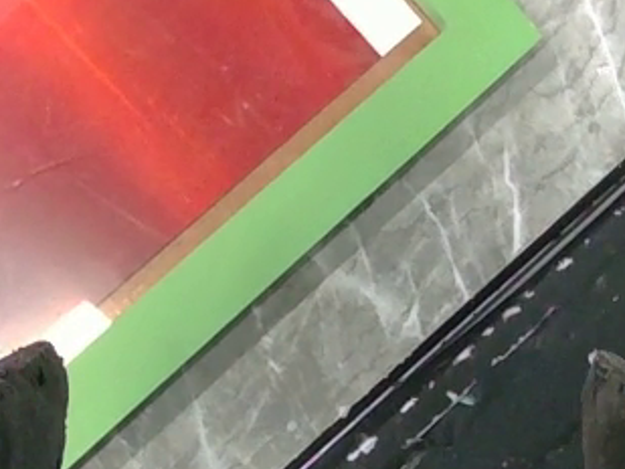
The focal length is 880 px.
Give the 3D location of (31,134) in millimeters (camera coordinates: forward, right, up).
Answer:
(243, -76, 27)

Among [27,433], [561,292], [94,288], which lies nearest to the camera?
[27,433]

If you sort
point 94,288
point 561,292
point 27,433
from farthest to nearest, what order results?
point 561,292, point 94,288, point 27,433

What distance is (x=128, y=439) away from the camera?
245 millimetres

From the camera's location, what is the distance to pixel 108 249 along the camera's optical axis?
24.5cm

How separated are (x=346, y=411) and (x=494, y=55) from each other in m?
0.12

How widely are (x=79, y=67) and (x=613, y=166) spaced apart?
16.2 centimetres

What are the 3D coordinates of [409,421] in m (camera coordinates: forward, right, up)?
(0.253, 0.029, -0.055)

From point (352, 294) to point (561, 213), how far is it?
0.07 m

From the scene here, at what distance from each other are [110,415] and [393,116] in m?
0.12

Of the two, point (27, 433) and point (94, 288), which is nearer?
point (27, 433)

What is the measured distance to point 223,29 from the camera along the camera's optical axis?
253 mm

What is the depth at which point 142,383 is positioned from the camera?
0.784ft

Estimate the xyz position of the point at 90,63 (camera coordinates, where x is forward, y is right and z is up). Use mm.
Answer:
(247, -61, 47)

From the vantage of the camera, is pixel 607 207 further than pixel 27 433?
Yes

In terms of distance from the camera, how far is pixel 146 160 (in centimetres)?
24.7

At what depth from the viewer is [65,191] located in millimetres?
244

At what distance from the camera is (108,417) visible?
237 millimetres

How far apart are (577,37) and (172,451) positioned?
176 millimetres

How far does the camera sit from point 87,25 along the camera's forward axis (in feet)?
0.81

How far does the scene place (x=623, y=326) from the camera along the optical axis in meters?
0.26

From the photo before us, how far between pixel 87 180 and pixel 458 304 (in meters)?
0.11

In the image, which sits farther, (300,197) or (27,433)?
(300,197)
